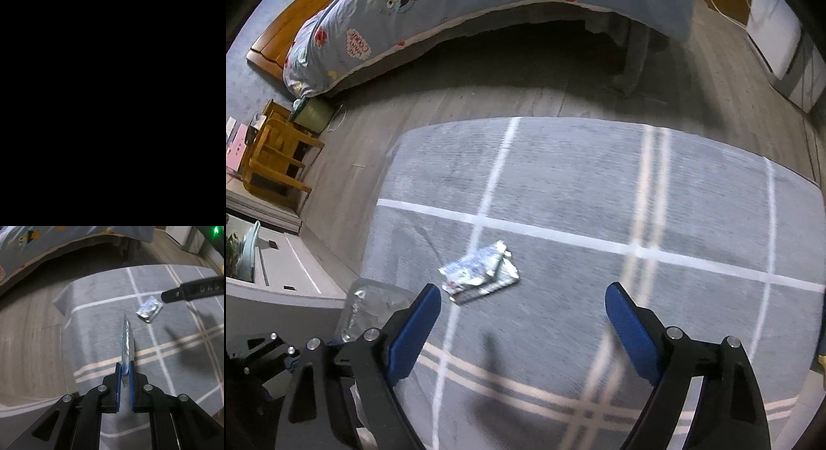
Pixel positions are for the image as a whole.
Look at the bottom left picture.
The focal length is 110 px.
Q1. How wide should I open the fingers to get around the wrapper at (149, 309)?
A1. Approximately 37 mm.

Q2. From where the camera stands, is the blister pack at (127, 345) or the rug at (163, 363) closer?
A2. The blister pack.

